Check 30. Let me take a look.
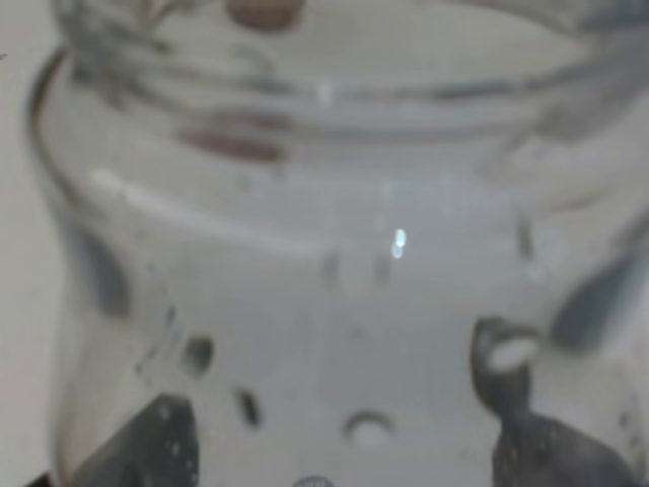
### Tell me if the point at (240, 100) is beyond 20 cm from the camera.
yes

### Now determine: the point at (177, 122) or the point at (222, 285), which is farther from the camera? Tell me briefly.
The point at (177, 122), by depth.

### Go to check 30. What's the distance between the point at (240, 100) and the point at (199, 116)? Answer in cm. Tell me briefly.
Straight line: 2.1 cm.

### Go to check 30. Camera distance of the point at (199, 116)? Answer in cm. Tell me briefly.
28.2 cm, roughly.

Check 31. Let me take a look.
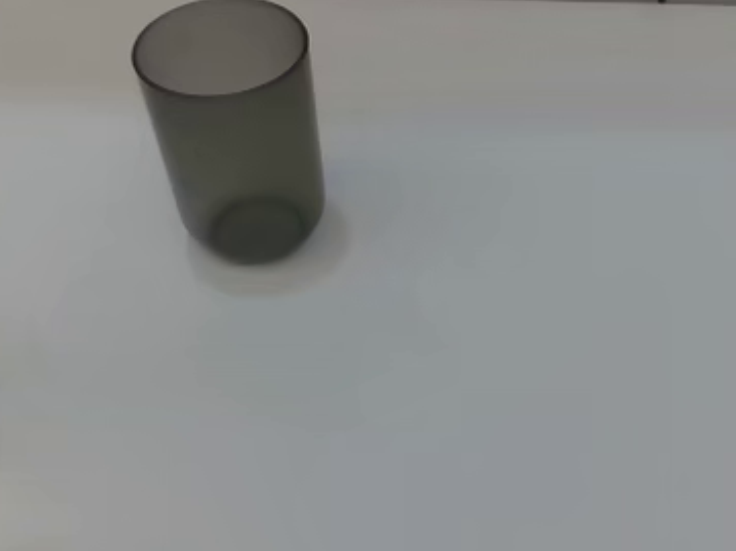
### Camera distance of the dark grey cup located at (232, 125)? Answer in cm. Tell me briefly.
About 46.8 cm from the camera.

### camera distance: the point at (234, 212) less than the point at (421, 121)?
yes

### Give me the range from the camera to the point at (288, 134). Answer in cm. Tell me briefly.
48.6 cm from the camera.

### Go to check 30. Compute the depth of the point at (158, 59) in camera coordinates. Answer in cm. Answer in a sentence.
That's 30.0 cm.

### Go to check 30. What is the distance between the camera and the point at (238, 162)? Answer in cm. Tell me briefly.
Close to 27.0 cm.

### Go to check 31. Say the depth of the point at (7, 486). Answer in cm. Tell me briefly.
Roughly 45.2 cm.

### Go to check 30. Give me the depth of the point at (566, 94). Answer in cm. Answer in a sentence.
It's about 31.2 cm away.

